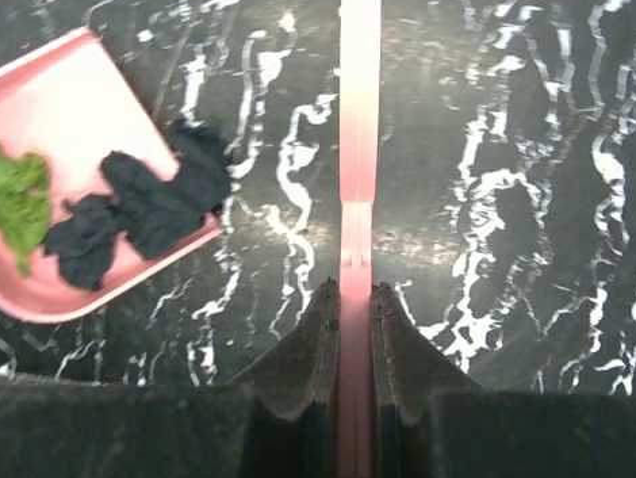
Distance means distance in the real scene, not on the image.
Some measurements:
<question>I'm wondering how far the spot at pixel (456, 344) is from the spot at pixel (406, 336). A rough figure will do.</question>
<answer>12 inches</answer>
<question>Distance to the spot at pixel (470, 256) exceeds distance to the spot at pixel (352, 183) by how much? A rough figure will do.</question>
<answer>10 inches</answer>
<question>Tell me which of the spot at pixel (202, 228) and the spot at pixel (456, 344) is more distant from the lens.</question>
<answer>The spot at pixel (456, 344)</answer>
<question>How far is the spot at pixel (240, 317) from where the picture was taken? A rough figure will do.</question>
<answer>16 inches</answer>
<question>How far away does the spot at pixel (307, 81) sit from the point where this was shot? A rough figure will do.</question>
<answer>14 inches</answer>
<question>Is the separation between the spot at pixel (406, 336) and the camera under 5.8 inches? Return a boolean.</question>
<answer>True</answer>
